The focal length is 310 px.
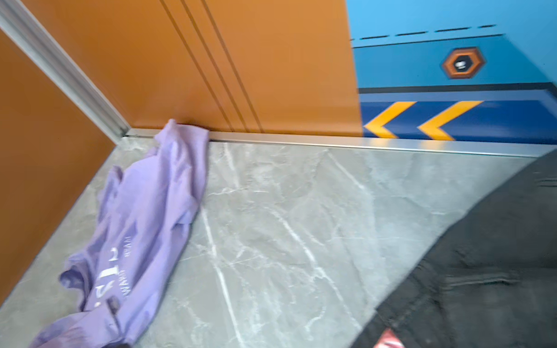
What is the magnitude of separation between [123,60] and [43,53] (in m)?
0.181

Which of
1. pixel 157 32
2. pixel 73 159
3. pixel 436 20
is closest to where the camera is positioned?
pixel 436 20

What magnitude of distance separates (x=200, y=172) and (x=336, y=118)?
267mm

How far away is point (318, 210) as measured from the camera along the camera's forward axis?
1.510 ft

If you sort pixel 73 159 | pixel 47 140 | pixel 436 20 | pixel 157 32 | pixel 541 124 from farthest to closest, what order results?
1. pixel 73 159
2. pixel 47 140
3. pixel 157 32
4. pixel 541 124
5. pixel 436 20

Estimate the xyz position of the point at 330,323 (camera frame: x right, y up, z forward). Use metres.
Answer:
(0.061, -0.168, 0.365)

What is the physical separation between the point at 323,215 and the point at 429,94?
0.220 meters

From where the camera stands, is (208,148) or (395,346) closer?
(395,346)

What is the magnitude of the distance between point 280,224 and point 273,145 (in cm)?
15.9

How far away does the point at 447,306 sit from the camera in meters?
0.291

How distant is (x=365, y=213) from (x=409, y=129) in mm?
162

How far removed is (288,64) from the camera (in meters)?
0.484

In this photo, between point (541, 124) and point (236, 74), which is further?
point (236, 74)

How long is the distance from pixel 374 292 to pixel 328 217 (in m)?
0.117

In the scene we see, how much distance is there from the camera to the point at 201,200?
1.803 feet

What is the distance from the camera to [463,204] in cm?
39.8

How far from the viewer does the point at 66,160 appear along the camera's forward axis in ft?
2.308

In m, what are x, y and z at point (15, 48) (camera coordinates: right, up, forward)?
(-0.512, 0.228, 0.605)

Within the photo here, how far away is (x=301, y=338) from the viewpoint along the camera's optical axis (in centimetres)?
36.5

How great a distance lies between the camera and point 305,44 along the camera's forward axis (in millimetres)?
445

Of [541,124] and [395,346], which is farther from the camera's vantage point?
[541,124]

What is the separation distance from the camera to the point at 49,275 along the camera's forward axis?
562mm

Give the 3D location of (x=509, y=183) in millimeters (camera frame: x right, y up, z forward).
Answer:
(264, -10, 352)
